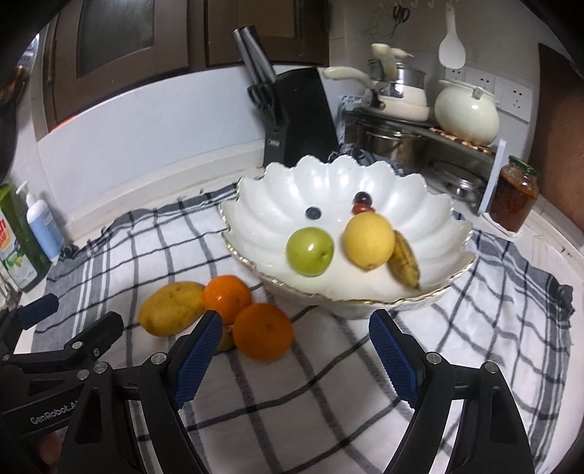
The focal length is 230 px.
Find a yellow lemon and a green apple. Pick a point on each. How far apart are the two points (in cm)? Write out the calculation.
Yellow lemon: pixel (369, 241), depth: about 21.1 cm
Green apple: pixel (310, 251), depth: about 20.9 cm
Difference in the image plane: about 5.9 cm
Depth difference = 21.1 - 20.9 = 0.2 cm
Total distance = sqrt(difference in the image plane^2 + depth difference^2) = sqrt(5.9^2 + 0.2^2) = 5.9 cm
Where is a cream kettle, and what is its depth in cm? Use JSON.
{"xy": [465, 112], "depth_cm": 28.4}
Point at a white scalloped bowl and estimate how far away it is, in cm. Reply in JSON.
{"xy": [434, 204], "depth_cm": 26.3}
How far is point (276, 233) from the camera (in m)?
0.285
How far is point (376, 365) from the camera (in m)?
0.165
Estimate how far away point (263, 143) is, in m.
0.489
